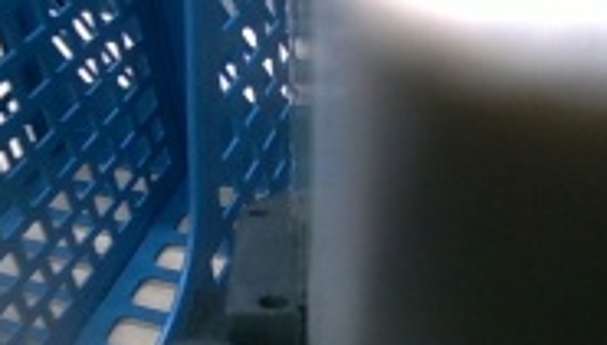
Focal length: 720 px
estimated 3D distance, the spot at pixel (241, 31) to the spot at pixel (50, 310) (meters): 0.152
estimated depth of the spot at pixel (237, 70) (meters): 0.218
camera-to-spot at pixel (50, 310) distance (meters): 0.291
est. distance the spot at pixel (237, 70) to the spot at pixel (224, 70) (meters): 0.010
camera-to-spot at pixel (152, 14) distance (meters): 0.324
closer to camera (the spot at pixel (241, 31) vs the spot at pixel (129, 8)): spot at pixel (241, 31)
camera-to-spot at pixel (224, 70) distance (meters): 0.208
